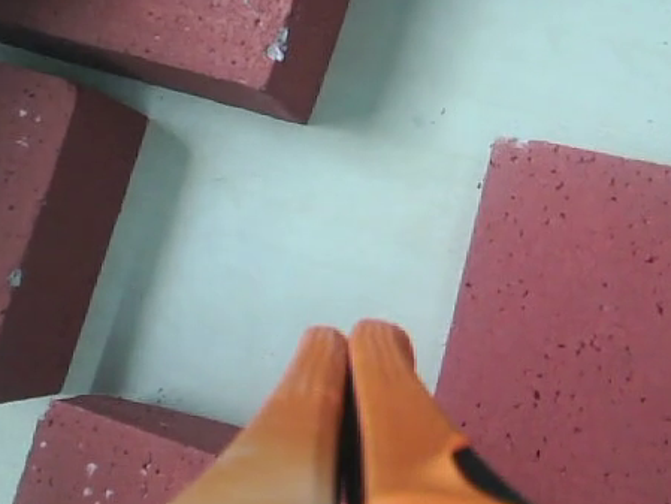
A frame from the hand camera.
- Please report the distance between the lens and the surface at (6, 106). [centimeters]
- roughly 27.8 cm
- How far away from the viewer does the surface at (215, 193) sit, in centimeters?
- roughly 30.5 cm
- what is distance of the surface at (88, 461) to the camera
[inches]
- roughly 9.9 in
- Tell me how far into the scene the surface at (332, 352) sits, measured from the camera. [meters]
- roughly 0.106 m
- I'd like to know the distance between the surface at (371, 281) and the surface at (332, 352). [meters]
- roughly 0.179 m
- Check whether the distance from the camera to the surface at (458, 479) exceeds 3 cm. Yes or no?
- yes
